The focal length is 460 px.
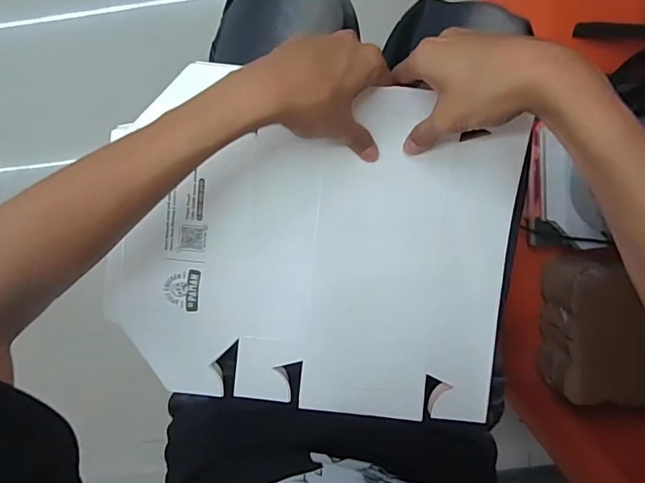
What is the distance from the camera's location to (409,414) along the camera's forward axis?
0.419 metres

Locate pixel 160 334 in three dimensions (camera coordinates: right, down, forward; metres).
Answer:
(-0.146, 0.084, 0.414)

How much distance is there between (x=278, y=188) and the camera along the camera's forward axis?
40.4 cm

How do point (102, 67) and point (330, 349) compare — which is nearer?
point (330, 349)

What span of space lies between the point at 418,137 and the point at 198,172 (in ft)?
0.614

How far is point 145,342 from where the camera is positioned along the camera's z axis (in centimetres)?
41.5

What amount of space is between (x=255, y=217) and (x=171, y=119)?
131mm

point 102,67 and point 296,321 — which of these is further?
point 102,67

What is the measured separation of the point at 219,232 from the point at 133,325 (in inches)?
4.56

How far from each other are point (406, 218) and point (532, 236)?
56.4cm

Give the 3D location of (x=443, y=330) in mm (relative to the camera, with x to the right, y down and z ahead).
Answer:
(108, 80, 423)

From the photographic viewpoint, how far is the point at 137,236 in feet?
1.329

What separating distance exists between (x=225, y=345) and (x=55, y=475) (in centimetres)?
18.3

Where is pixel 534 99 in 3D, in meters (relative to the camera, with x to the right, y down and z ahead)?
(0.127, -0.085, 0.283)

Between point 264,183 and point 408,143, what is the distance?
0.416 feet

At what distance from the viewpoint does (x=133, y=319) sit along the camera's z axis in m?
0.415

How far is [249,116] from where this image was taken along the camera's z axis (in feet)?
0.971

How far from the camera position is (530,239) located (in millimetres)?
883

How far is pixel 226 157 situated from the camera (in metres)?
0.398

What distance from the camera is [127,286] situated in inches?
16.26
